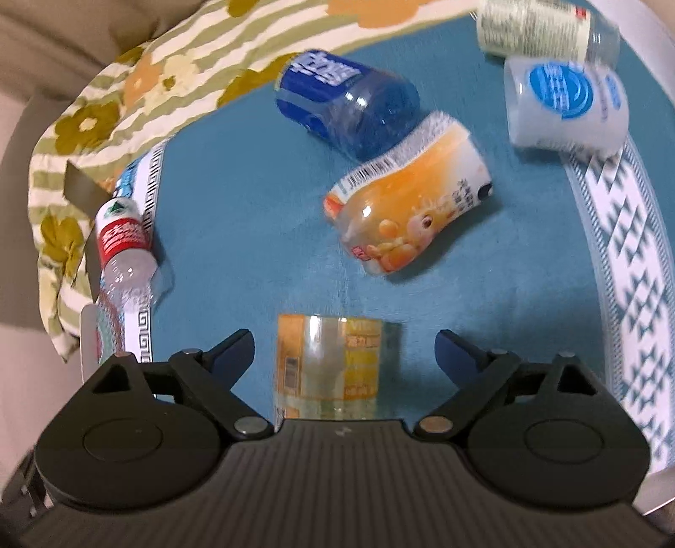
When swapping the blue logo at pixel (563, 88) and the orange-wrapped pouch bottle at pixel (387, 208), which object travels toward the right of the frame: the blue logo or the orange-wrapped pouch bottle at pixel (387, 208)?
=> the orange-wrapped pouch bottle
If a loop walks image rows from top to bottom, which of the blue logo or the orange-wrapped pouch bottle at pixel (387, 208) does it hit last?
=> the orange-wrapped pouch bottle
If the gripper is at the image centre, which way, left or right, must it move in the image to get away from the blue logo?
=> left
Sliding a ruler held flat across the picture from its bottom edge upward, which of the blue logo or the orange-wrapped pouch bottle at pixel (387, 208) does the ruler reach first?
=> the orange-wrapped pouch bottle
